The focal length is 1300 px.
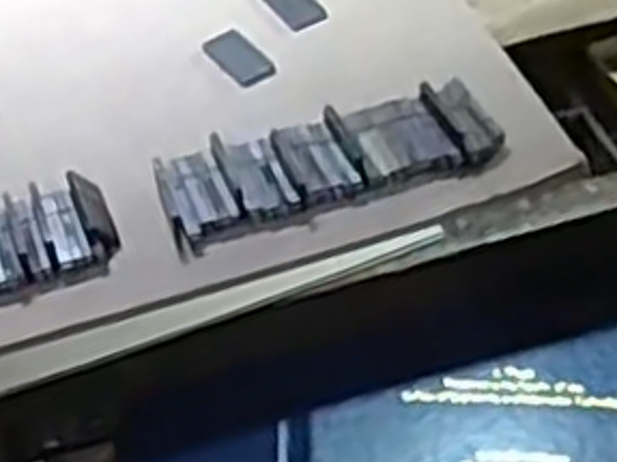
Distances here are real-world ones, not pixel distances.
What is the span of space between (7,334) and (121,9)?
0.373ft

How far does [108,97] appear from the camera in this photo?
0.34 m

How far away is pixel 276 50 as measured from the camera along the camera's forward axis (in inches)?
13.74

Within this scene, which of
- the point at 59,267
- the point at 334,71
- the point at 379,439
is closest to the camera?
the point at 59,267

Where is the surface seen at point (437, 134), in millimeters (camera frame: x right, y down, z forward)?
(31, -23, 320)

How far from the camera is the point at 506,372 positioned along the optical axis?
0.65 meters

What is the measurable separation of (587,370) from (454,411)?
0.238ft

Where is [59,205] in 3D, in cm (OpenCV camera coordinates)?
(-5.9, -0.6, 30.5)

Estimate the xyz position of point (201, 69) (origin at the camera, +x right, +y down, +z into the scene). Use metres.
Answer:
(-0.029, -0.043, 0.346)

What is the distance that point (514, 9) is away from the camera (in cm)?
36.6

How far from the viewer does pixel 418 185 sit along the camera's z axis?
317mm

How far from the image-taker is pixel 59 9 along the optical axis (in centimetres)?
36.3

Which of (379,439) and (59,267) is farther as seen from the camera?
(379,439)

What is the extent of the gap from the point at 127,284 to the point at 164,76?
0.233 feet

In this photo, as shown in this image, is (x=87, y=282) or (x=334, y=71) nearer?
(x=87, y=282)

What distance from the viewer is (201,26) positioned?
0.36 meters

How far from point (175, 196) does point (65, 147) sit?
0.124 feet

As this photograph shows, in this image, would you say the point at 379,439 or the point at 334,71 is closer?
the point at 334,71

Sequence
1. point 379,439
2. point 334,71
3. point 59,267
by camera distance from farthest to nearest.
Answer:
point 379,439, point 334,71, point 59,267

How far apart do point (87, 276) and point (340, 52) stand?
9.7 centimetres

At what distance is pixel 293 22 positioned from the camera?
35.8 cm

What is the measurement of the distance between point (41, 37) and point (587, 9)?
151mm

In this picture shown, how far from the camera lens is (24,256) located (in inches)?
11.60
